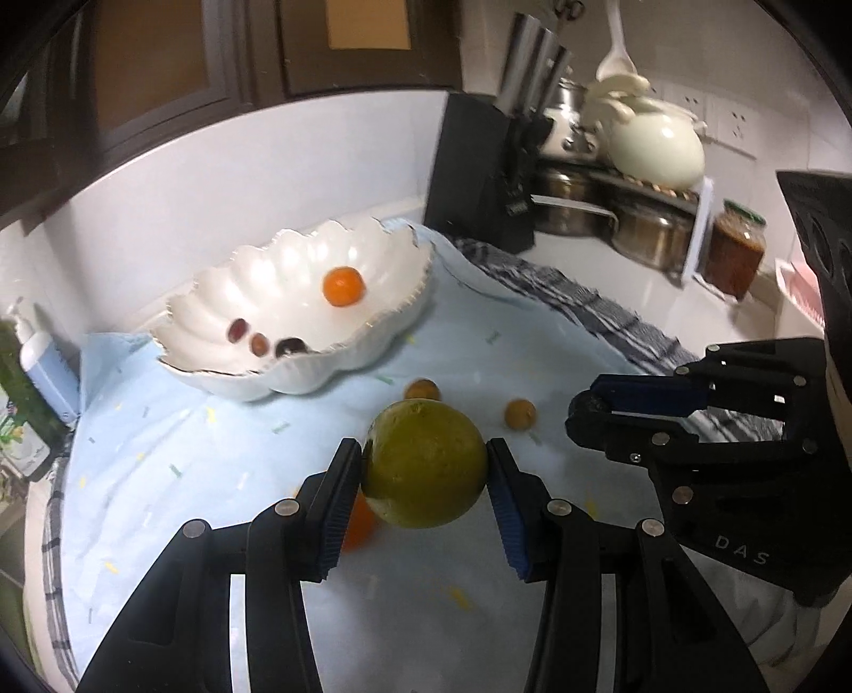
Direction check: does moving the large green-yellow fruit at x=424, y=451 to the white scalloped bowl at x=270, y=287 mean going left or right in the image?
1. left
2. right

1. left

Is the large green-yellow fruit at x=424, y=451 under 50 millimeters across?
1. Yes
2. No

1. Yes

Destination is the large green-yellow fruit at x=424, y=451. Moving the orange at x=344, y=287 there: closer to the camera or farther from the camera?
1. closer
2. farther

1. closer

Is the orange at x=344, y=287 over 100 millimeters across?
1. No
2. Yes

1. No

